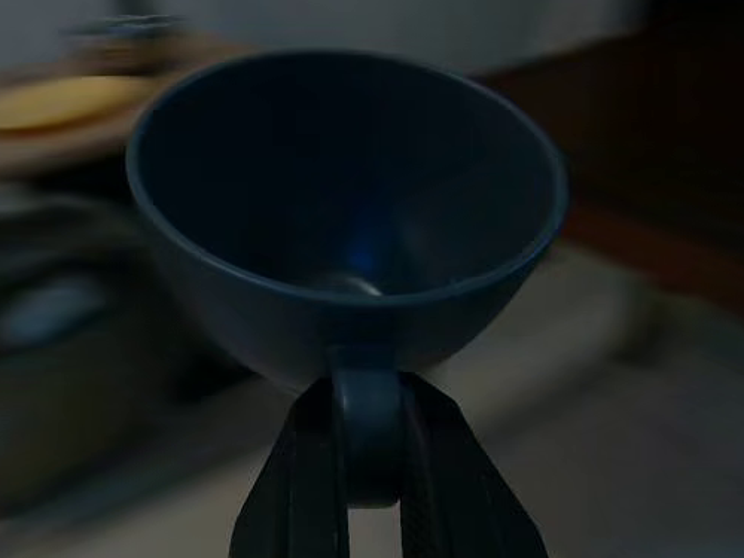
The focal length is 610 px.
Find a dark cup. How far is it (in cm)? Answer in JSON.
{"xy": [344, 204], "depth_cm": 17.5}
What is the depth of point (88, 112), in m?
0.788
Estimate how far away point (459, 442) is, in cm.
8.8
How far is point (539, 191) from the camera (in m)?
0.126
